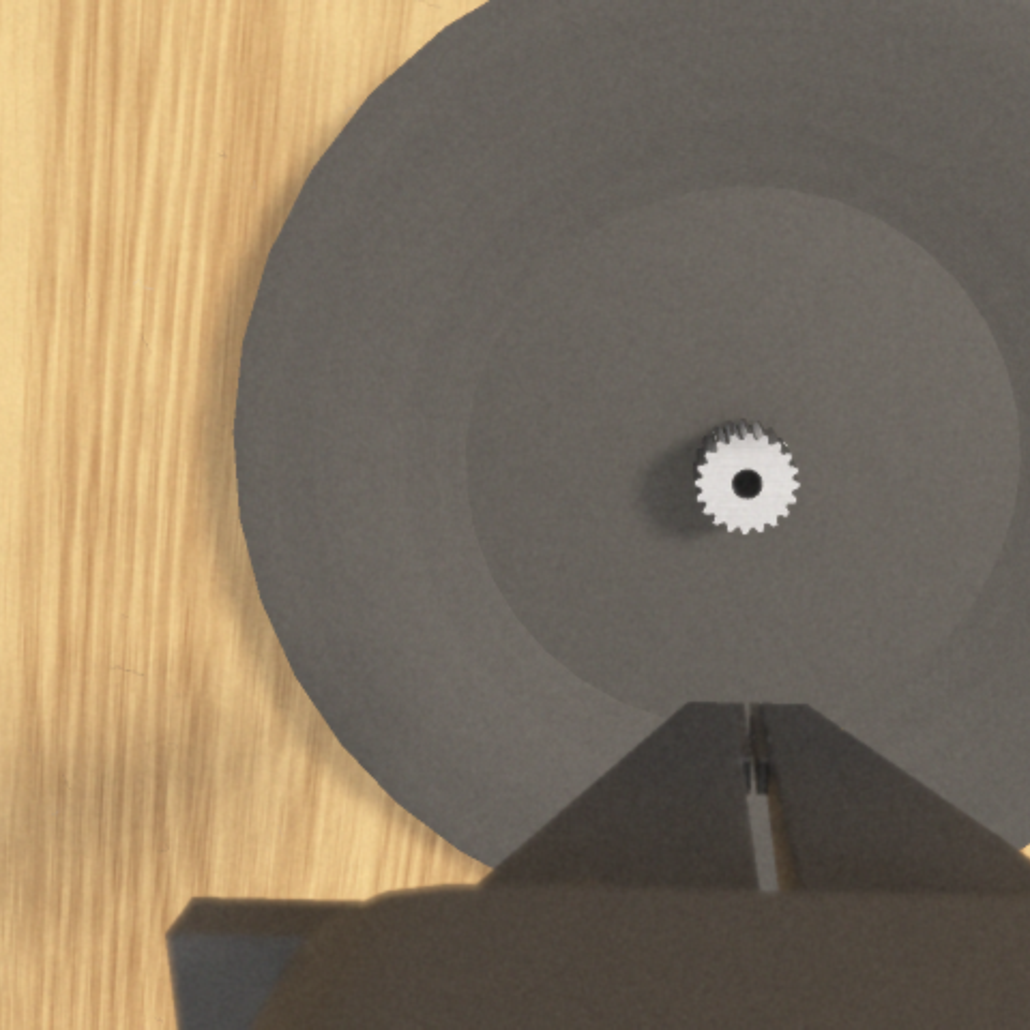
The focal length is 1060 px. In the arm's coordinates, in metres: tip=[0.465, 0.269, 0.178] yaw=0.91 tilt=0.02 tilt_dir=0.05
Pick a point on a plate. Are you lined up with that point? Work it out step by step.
Plate: pixel (803, 284)
Where the gripper would land: (712, 503)
Error right in the image ≈ 0.023 m
Error up in the image ≈ 0.052 m
Image right, in the arm's axes = (cos(yaw), sin(yaw)) = (cos(0.91), sin(0.91)) = (0.614, 0.790)
Image up, in the arm's axes = (-sin(yaw), cos(yaw)) = (-0.790, 0.614)
Move = error right * image right + error up * image up = 0.023 * (0.614, 0.790) + 0.052 * (-0.790, 0.614) = (-0.027, 0.050) m
New position = tip + move = (0.465, 0.269) + (-0.027, 0.050) = (0.438, 0.319) m
Length of the move = sqrt((-0.027)^2 + 0.050^2) = 0.057 m
Lined up (within 0.02 m)? 0.057 >= 0.02, so no
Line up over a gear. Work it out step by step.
Gear: pixel (752, 492)
Where the gripper would land: (712, 503)
Error right in the image ≈ 0.010 m
Error up in the image ≈ 0.002 m
Image right, in the arm's axes = (cos(yaw), sin(yaw)) = (cos(0.91), sin(0.91)) = (0.614, 0.790)
Image up, in the arm's axes = (-sin(yaw), cos(yaw)) = (-0.790, 0.614)
Move = error right * image right + error up * image up = 0.010 * (0.614, 0.790) + 0.002 * (-0.790, 0.614) = (0.005, 0.009) m
New position = tip + move = (0.465, 0.269) + (0.005, 0.009) = (0.470, 0.278) m
Length of the move = sqrt(0.005^2 + 0.009^2) = 0.010 m
Lined up already (within 0.02 m)? 0.010 < 0.02, so yes
